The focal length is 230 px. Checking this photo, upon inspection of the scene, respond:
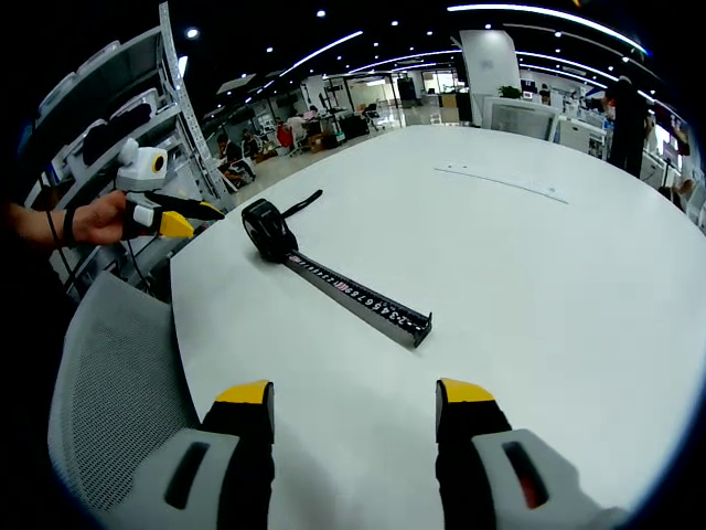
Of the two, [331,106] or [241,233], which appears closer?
[241,233]

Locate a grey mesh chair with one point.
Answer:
[100,387]

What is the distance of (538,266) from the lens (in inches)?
8.36

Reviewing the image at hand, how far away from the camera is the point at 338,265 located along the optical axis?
29.5cm

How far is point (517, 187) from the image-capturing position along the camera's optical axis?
1.149 ft

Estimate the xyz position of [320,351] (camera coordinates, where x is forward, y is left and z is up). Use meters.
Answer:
(0.208, 0.035, -0.074)

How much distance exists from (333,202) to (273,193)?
10.29 inches

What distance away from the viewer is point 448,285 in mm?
230

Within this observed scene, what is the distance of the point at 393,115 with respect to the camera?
16.306ft

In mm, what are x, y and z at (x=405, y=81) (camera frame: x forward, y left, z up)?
(4499, -1253, 4995)

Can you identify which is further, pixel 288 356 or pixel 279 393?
pixel 288 356

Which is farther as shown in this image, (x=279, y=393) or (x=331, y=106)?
(x=331, y=106)

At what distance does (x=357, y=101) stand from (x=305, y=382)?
6.60 meters

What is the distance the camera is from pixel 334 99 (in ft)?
15.87

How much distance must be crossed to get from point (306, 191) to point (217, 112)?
6.59 meters

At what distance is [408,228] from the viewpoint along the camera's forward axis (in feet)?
1.05

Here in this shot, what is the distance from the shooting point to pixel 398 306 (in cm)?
20.7

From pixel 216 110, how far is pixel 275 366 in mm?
6982
